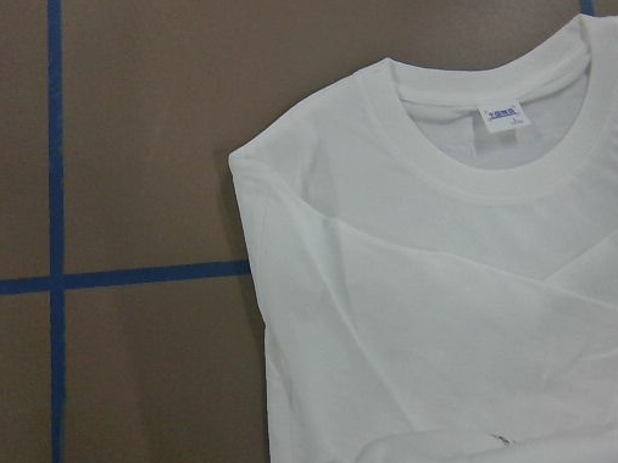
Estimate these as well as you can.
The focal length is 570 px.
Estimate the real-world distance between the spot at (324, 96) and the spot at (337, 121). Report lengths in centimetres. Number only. 2.0
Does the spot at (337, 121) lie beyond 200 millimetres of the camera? yes
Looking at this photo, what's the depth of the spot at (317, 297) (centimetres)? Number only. 38.3
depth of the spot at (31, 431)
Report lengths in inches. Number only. 14.6
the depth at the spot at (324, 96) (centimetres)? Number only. 40.6
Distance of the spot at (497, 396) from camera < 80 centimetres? yes
